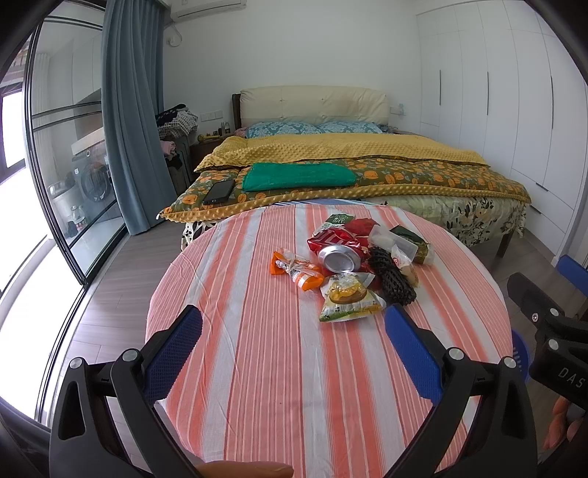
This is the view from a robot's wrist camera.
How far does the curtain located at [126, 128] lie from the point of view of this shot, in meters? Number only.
1.12
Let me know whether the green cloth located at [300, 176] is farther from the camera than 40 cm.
yes
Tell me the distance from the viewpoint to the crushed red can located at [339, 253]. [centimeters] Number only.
32
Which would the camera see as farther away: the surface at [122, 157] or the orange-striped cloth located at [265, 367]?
surface at [122, 157]
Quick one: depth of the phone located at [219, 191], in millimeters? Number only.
641
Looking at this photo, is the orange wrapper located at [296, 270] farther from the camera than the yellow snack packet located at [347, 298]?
yes
